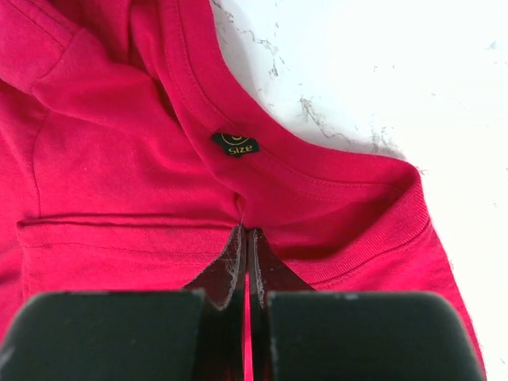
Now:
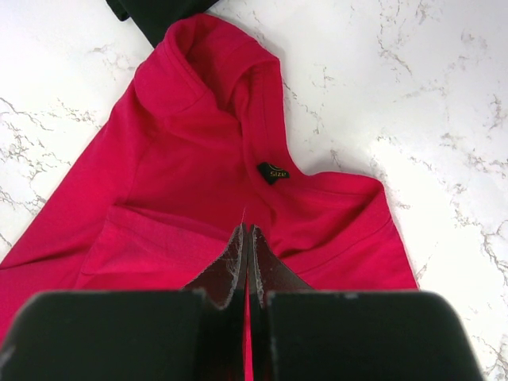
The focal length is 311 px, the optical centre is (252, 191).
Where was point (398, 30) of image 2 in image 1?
out of view
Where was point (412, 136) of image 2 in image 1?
[430, 55]
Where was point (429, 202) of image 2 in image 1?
[464, 158]
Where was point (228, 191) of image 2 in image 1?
[163, 183]
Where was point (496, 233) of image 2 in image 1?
out of view
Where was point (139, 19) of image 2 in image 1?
out of view
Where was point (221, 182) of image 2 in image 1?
[150, 171]
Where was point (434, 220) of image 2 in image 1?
[472, 185]
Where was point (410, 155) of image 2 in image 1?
[429, 88]
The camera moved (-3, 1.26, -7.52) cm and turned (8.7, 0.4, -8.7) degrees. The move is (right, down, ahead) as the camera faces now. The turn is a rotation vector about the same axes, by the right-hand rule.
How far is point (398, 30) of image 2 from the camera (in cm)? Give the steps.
In image 1: out of view, so can't triangulate
Depth by eye: about 18.9 cm
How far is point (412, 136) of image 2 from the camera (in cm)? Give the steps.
In image 1: (430, 55)
Lens distortion: small
With the camera's turn undone = (430, 55) rotated by (-8.7, -0.4, 8.7) degrees = (433, 135)
Shift in x = 433 - 412 = 21 px
Pixels from centre = 433 - 252 = 181 px
Depth = (focal length * move right - pixels from centre * move ahead) / shift = (311 * (-3) - 181 * (-7.52)) / 21 = (-933 - (-1361.12)) / 21 = 428.12 / 21 = 20.4 cm
